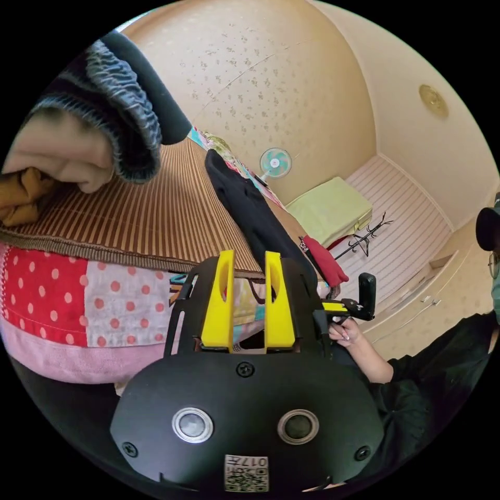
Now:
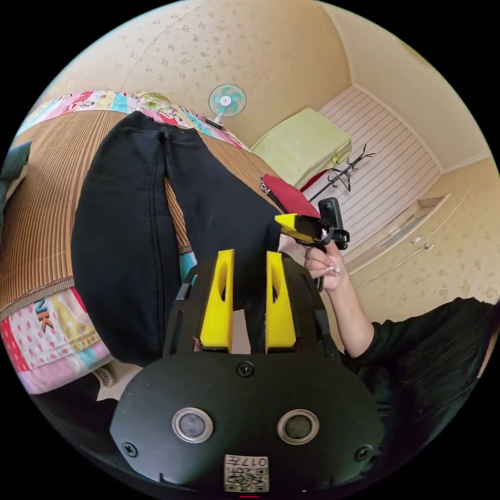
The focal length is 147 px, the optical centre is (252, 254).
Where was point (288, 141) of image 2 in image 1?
[318, 206]
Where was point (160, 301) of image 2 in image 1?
hidden
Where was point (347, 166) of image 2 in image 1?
[367, 233]
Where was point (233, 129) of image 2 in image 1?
[273, 189]
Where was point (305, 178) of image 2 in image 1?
[328, 241]
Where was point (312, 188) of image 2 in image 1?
[334, 250]
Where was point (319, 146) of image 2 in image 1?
[344, 213]
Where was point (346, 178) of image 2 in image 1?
[365, 244]
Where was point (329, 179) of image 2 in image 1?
[350, 244]
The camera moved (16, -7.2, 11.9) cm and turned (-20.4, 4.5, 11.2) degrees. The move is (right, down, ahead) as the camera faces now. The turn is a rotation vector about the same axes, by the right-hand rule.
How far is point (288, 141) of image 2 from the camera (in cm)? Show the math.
Same point in image 1: (318, 206)
Lens distortion: too large to triangulate
Depth by eye ≈ 185.1 cm
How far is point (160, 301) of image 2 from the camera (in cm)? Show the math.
Same point in image 1: hidden, so can't triangulate
Depth by eye ≈ 17.3 cm
